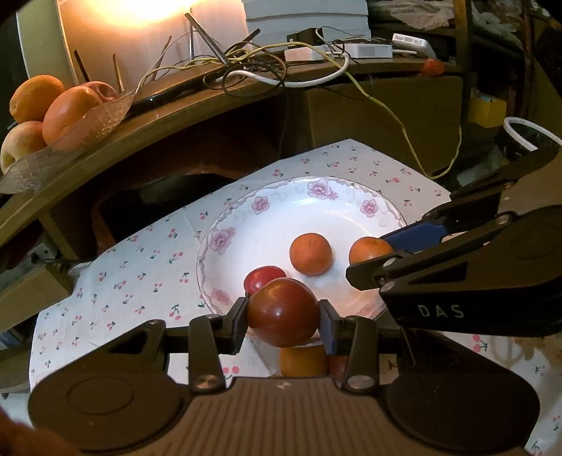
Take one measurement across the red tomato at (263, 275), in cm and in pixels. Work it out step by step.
True size ≈ 3.1 cm
Endpoints: (243, 287), (279, 268)
Size in the image = √((279 − 243)² + (287 − 268)²) = 41 px
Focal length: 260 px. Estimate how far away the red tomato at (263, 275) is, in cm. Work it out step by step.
Depth = focal length × true size ÷ size in the image = 260 × 3.1 ÷ 41 = 19.7 cm
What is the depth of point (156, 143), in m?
0.369
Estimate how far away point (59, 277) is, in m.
0.245
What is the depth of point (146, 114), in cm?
29.4
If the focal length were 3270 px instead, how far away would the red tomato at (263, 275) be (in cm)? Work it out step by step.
Depth = focal length × true size ÷ size in the image = 3270 × 3.1 ÷ 41 = 247.2 cm
